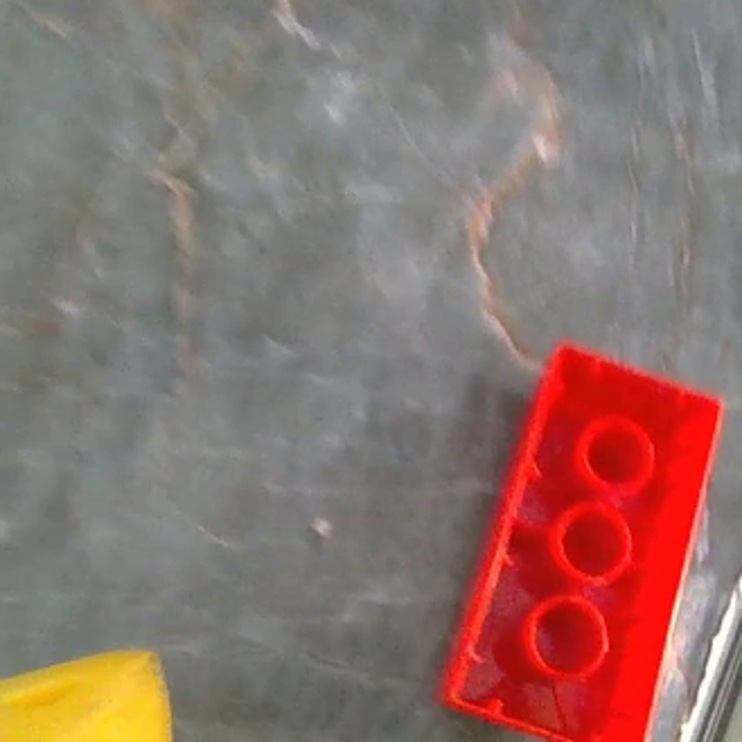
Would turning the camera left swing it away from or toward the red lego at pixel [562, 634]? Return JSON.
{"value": "away from"}

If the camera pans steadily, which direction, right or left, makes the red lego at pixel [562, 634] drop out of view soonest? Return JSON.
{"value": "left"}

